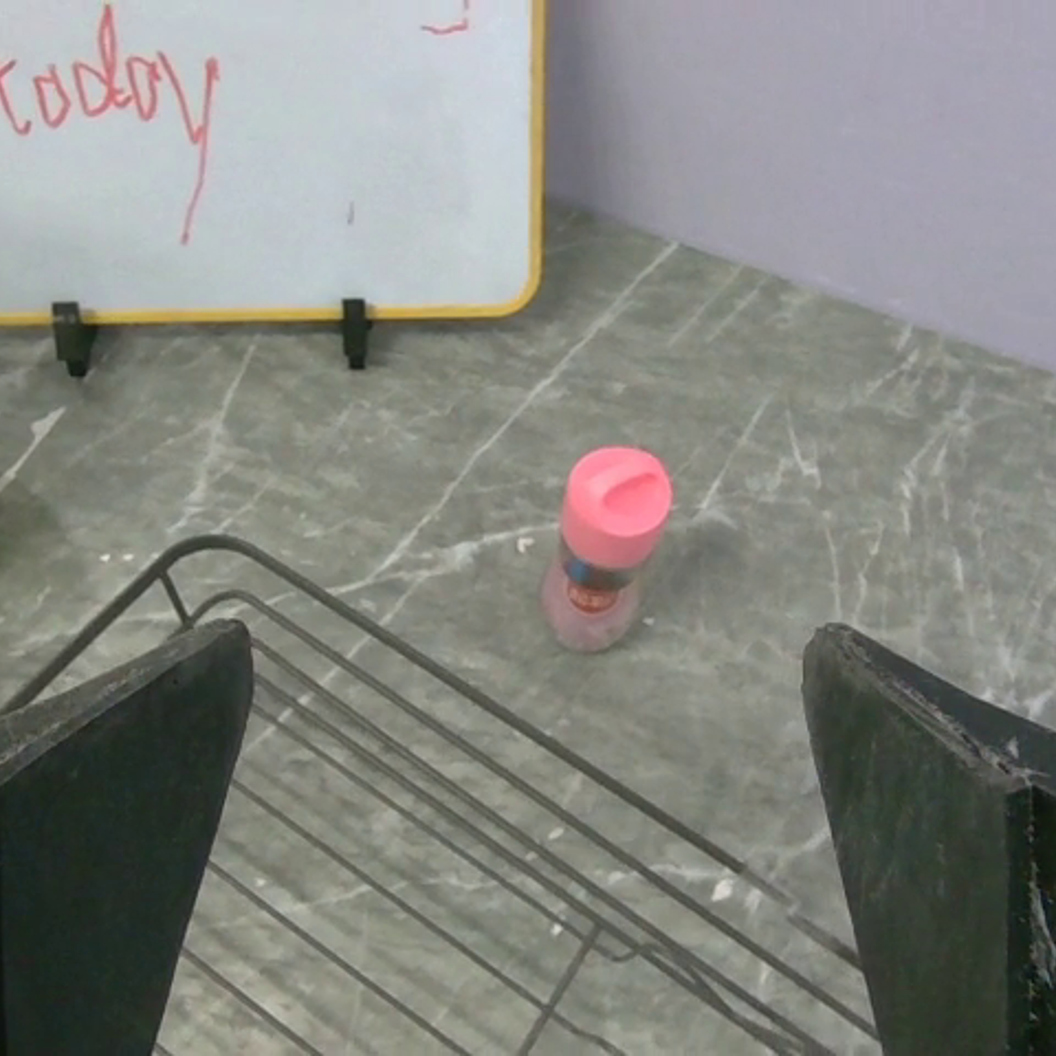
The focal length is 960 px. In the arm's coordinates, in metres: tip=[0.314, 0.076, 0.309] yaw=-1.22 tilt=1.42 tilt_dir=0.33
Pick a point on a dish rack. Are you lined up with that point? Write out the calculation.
Dish rack: pixel (438, 914)
Going straight down, the gripper lands at: (471, 938)
Gap right in the picture ≈ -0.014 m
Gap up in the picture ≈ 0.008 m
Picture right, in the arm's axes = (cos(yaw), sin(yaw)) = (cos(-1.22), sin(-1.22)) = (0.344, -0.939)
Picture up, in the arm's axes = (-sin(yaw), cos(yaw)) = (0.939, 0.344)
Move = gap right * picture right + gap up * picture up = -0.014 * (0.344, -0.939) + 0.008 * (0.939, 0.344) = (0.003, 0.016) m
Target = tip + move = (0.314, 0.076) + (0.003, 0.016) = (0.317, 0.092) m
Distance to move = sqrt(0.003^2 + 0.016^2) = 0.016 m
Lined up (within 0.02 m)? 0.016 < 0.02, so yes
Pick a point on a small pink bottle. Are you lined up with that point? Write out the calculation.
Small pink bottle: pixel (619, 493)
Going straight down, the gripper lands at: (471, 938)
Gap right in the picture ≈ 0.046 m
Gap up in the picture ≈ 0.144 m
Picture right, in the arm's axes = (cos(yaw), sin(yaw)) = (cos(-1.22), sin(-1.22)) = (0.344, -0.939)
Picture up, in the arm's axes = (-sin(yaw), cos(yaw)) = (0.939, 0.344)
Move = gap right * picture right + gap up * picture up = 0.046 * (0.344, -0.939) + 0.144 * (0.939, 0.344) = (0.151, 0.006) m
Target = tip + move = (0.314, 0.076) + (0.151, 0.006) = (0.465, 0.082) m
Distance to move = sqrt(0.151^2 + 0.006^2) = 0.151 m
Lined up (within 0.02 m)? 0.151 >= 0.02, so no
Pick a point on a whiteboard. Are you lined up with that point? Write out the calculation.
Whiteboard: pixel (152, 159)
Going straight down, the gripper lands at: (471, 938)
Gap right in the picture ≈ -0.185 m
Gap up in the picture ≈ 0.352 m
Picture right, in the arm's axes = (cos(yaw), sin(yaw)) = (cos(-1.22), sin(-1.22)) = (0.344, -0.939)
Picture up, in the arm's axes = (-sin(yaw), cos(yaw)) = (0.939, 0.344)
Move = gap right * picture right + gap up * picture up = -0.185 * (0.344, -0.939) + 0.352 * (0.939, 0.344) = (0.267, 0.295) m
Target = tip + move = (0.314, 0.076) + (0.267, 0.295) = (0.581, 0.371) m
Distance to move = sqrt(0.267^2 + 0.295^2) = 0.398 m
Lined up (within 0.02 m)? 0.398 >= 0.02, so no
